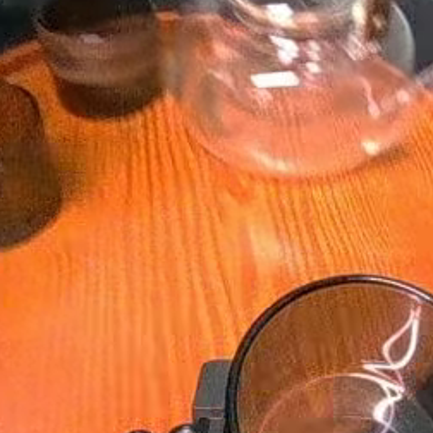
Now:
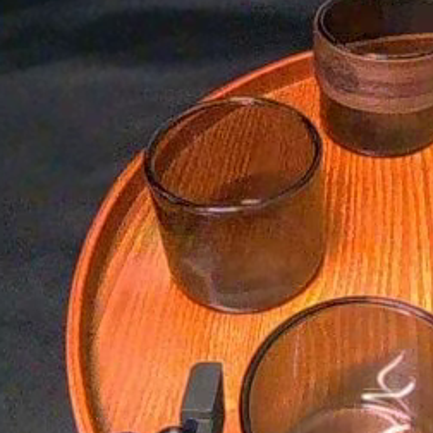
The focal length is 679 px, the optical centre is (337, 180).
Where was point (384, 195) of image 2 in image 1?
[111, 148]
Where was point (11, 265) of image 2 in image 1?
out of view
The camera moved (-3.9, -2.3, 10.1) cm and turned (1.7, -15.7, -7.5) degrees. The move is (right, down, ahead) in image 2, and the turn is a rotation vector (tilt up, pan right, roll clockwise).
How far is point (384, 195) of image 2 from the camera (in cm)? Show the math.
Match in image 1: (111, 148)
Lens distortion: small
Corrected for the turn = (111, 148) rotated by (-1.7, 15.7, 7.5) degrees = (309, 153)
Disparity in x = 309 - 384 = -75 px
Pixels from centre = 309 - 337 = -28 px
Depth = (focal length × move right - pixels from centre × move ahead) / disparity = (679 × (-3.9) - (-28) × 10.1) / (-75) = (-2648.1 - (-282.8)) / (-75) = -2365.3 / (-75) = 31.5 cm
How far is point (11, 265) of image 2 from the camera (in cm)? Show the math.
Match in image 1: out of view, so can't triangulate
Estimated depth ≈ 29.4 cm
